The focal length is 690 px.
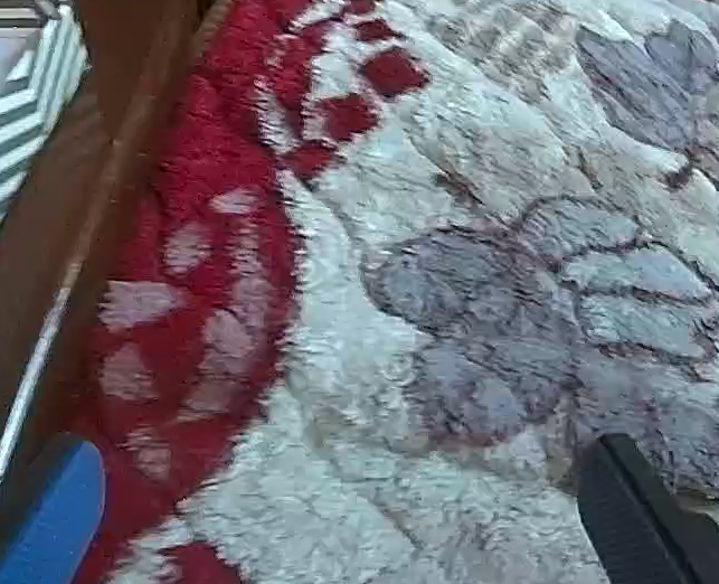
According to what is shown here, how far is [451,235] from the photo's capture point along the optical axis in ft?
0.789

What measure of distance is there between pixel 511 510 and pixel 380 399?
0.050 m

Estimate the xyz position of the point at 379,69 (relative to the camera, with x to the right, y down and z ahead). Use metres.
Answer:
(0.009, -0.095, 0.285)

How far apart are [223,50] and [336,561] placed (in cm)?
23.3

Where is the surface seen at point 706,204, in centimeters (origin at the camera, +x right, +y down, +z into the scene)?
(14.7, -3.6, 26.4)

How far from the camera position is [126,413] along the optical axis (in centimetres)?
20.4

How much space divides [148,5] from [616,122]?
223mm

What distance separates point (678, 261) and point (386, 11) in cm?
17.7

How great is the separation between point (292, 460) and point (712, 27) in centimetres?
37.2

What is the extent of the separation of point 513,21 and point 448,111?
8.2 centimetres

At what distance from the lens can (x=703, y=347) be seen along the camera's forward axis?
0.223 meters

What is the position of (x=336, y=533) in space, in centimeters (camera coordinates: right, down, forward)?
(-0.6, 6.8, 18.4)

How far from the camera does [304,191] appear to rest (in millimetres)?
252

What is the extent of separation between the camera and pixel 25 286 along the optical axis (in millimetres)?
210

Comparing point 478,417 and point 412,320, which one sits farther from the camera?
point 412,320

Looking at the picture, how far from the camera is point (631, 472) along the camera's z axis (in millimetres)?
98

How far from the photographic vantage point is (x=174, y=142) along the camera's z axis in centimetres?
27.3

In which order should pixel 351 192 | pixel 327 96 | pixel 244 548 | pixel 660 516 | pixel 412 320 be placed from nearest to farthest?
pixel 660 516 < pixel 244 548 < pixel 412 320 < pixel 351 192 < pixel 327 96

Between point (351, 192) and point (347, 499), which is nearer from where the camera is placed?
point (347, 499)

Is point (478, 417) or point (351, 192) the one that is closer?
point (478, 417)

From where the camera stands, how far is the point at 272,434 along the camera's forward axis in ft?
0.651

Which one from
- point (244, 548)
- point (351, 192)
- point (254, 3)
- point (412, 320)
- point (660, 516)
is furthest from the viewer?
point (254, 3)

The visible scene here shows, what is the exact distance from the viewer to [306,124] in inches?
10.56
